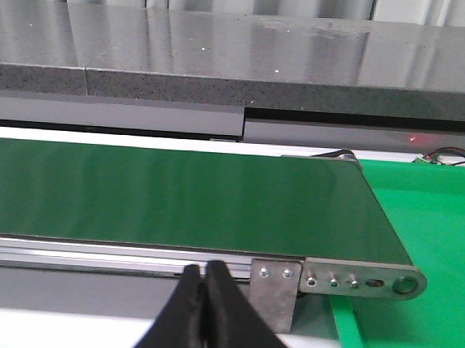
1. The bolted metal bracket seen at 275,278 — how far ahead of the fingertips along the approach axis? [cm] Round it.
14 centimetres.
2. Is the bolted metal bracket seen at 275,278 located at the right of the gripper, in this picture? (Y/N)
Y.
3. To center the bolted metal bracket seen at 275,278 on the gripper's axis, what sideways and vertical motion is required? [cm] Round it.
Right: 5 centimetres and down: 9 centimetres.
